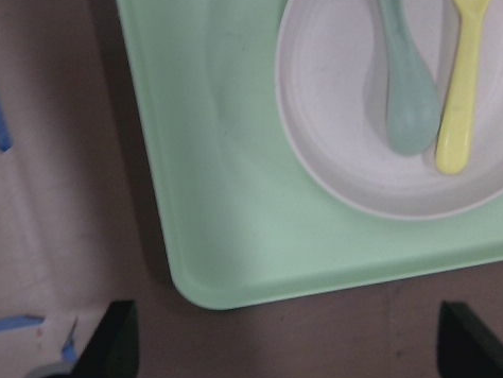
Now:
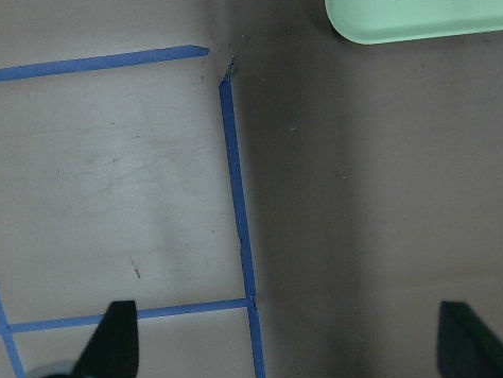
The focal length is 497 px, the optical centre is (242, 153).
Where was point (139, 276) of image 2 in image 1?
out of view
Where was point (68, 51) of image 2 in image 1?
out of view
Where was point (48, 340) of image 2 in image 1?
out of view
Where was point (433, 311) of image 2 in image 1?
out of view
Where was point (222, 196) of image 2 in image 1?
out of view
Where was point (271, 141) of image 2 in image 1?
out of view
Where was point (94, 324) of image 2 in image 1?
out of view
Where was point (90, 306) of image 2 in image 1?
out of view
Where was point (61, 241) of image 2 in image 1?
out of view
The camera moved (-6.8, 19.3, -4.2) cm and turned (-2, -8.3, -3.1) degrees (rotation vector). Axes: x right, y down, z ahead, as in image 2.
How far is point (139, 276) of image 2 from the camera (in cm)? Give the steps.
Match in image 1: out of view, so can't triangulate
Depth: about 46.2 cm
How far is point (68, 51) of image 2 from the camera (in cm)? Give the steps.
Match in image 1: out of view, so can't triangulate
Depth: about 39.5 cm
